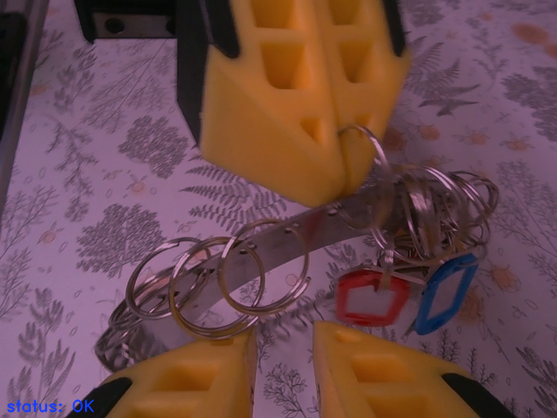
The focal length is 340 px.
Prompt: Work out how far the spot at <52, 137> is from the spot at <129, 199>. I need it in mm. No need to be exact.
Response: approx 105 millimetres

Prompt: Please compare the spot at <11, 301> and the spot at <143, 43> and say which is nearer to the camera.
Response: The spot at <11, 301>, I think.

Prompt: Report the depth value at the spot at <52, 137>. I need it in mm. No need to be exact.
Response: About 298 millimetres.

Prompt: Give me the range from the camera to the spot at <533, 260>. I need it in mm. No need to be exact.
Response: I'd estimate 246 millimetres.

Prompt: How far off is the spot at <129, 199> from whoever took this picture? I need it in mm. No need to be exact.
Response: Estimated at 266 millimetres.

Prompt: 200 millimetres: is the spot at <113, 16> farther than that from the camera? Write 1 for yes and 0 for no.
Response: 0

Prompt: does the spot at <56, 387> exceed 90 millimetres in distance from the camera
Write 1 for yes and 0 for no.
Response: 1

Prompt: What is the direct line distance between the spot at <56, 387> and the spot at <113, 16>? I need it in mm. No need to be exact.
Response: It's about 206 millimetres.

